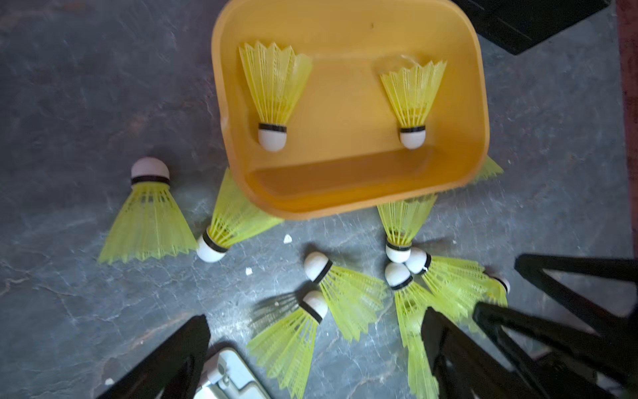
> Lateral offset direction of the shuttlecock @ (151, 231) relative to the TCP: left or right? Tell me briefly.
Left for the shuttlecock @ (151, 231).
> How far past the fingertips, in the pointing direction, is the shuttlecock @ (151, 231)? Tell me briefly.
7.7 centimetres more.
